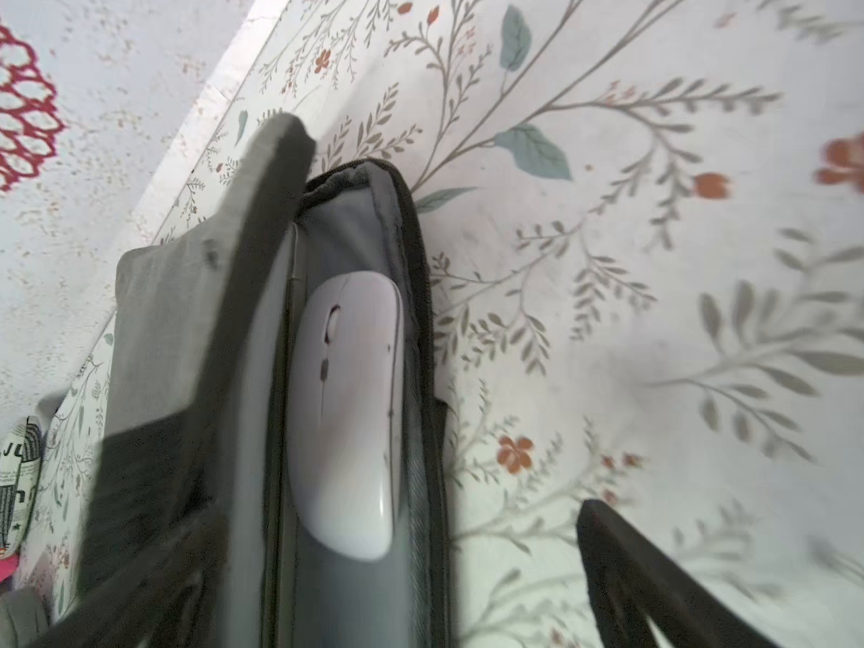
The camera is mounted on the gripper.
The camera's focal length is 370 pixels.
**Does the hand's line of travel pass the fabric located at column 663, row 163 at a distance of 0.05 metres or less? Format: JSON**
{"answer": false}

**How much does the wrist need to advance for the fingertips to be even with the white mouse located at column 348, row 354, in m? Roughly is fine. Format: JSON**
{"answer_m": 0.07}

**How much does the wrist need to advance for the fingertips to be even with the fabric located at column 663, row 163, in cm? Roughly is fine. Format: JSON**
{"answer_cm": 7}

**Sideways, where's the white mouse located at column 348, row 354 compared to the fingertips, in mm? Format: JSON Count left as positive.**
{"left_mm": 24}

